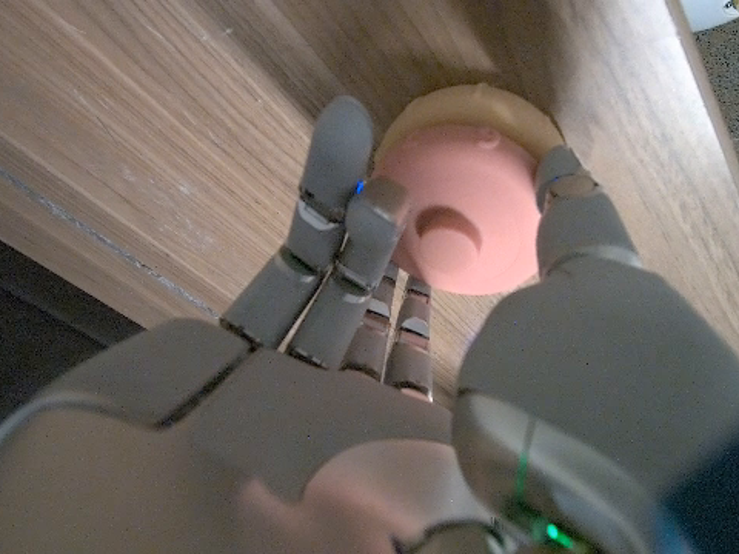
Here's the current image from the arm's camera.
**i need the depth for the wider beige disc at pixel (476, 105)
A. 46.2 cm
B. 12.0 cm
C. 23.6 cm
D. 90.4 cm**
B

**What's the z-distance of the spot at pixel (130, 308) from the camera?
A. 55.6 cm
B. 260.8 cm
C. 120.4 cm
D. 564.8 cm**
A

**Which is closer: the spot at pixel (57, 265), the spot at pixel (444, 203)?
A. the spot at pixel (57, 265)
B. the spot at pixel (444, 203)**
B

